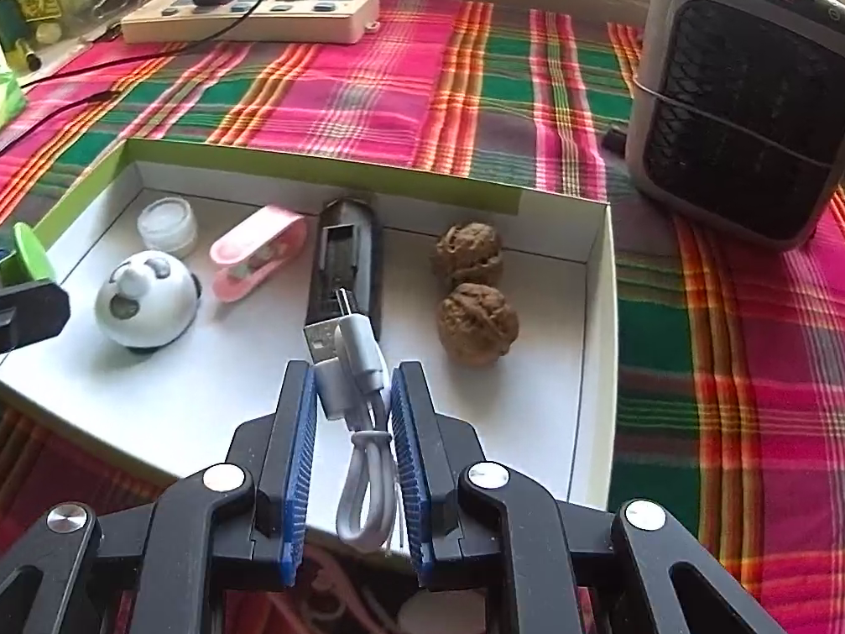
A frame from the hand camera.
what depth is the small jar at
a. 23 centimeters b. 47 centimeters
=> a.
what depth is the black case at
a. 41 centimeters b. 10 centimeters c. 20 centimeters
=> c.
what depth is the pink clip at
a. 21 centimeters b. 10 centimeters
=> a.
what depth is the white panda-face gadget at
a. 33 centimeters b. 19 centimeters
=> b.
